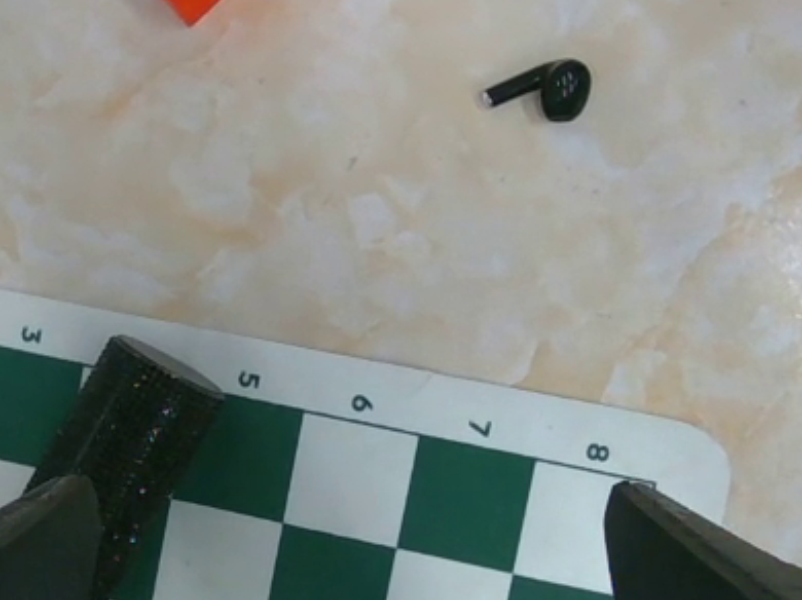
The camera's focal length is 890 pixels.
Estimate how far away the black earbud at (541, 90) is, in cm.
26.4
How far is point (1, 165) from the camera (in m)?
0.294
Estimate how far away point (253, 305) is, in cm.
28.6
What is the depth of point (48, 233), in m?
0.293
